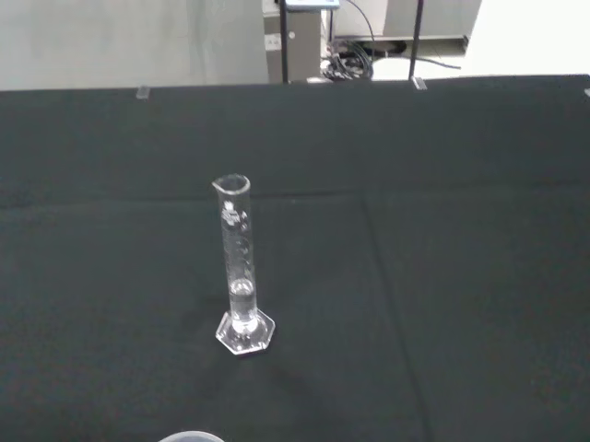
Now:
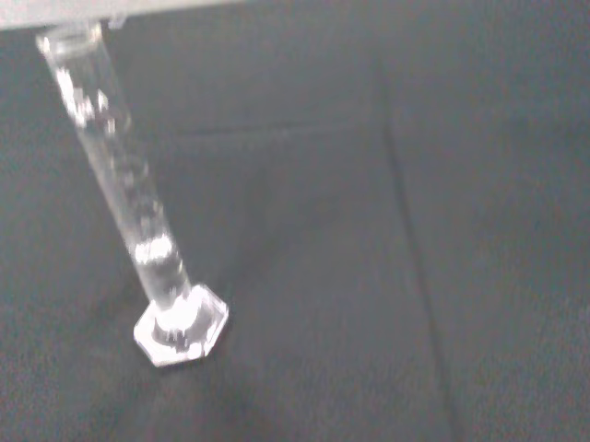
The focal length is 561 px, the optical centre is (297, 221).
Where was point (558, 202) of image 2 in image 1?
[469, 257]
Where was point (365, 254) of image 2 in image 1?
[354, 287]
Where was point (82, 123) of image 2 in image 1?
[231, 224]
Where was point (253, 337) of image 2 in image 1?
[290, 338]
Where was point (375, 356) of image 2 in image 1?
[364, 350]
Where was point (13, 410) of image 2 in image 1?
[148, 381]
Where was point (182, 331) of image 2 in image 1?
[248, 334]
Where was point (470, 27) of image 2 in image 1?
[415, 119]
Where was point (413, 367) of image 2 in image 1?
[386, 357]
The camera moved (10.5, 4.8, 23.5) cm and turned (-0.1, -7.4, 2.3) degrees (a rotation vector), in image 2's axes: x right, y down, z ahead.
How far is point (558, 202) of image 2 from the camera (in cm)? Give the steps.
Match in image 1: (469, 257)
Lens distortion: small
With the camera's turn undone = (469, 257) rotated by (0.1, 7.4, -2.3) degrees = (553, 249)
Shift in y = 249 − 202 = 47 px
Pixels from centre = 249 − 221 = 28 px
Depth = (focal length × move down − pixels from centre × move ahead) ÷ shift = (561 × 4.8 − 28 × 23.5) ÷ 47 = (2692.8 − 658) ÷ 47 = 2034.8 ÷ 47 = 43.3 cm
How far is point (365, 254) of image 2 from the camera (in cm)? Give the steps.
Match in image 1: (354, 287)
Lens distortion: small
With the camera's turn undone = (354, 287) rotated by (0.1, 7.4, -2.3) degrees = (431, 284)
Shift in x = 431 − 365 = 66 px
Pixels from centre = 431 − 297 = 134 px
Depth = (focal length × move right − pixels from centre × move ahead) ÷ shift = (561 × 10.5 − 134 × 23.5) ÷ 66 = (5890.5 − 3149) ÷ 66 = 2741.5 ÷ 66 = 41.5 cm
